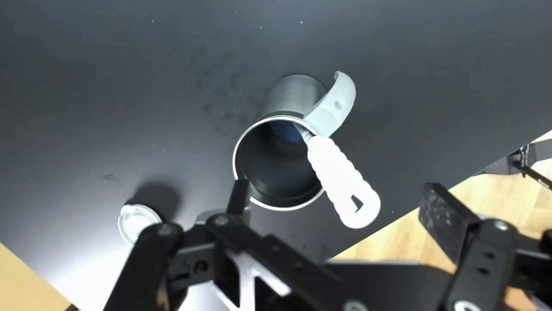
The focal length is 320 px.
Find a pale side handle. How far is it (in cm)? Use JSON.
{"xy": [331, 110], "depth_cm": 25.6}
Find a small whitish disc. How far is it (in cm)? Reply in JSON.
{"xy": [137, 222], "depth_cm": 57.2}
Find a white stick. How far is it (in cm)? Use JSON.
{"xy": [345, 183], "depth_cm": 17.1}
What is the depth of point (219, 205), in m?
0.558
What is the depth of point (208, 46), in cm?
46.1
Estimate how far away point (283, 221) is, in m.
0.553
